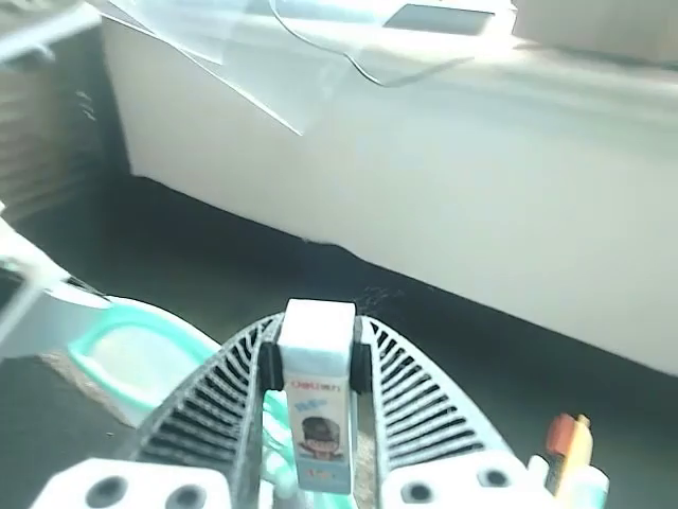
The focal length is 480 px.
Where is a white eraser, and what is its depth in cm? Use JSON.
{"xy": [316, 415], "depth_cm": 12.9}
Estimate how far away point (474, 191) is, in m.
0.48
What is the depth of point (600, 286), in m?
0.45
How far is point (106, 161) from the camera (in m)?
0.78
